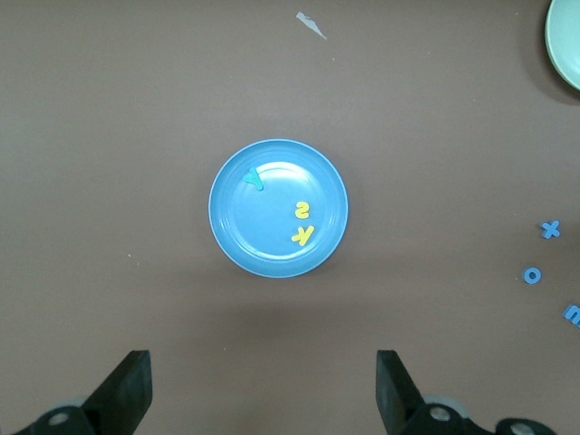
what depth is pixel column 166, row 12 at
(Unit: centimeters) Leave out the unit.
53.6
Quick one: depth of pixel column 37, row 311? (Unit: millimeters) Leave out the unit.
575
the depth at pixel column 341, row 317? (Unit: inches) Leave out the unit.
22.8
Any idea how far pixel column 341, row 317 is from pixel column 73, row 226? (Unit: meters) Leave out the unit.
0.423
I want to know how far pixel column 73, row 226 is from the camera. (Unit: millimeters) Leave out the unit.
564
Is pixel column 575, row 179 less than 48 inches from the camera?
Yes.
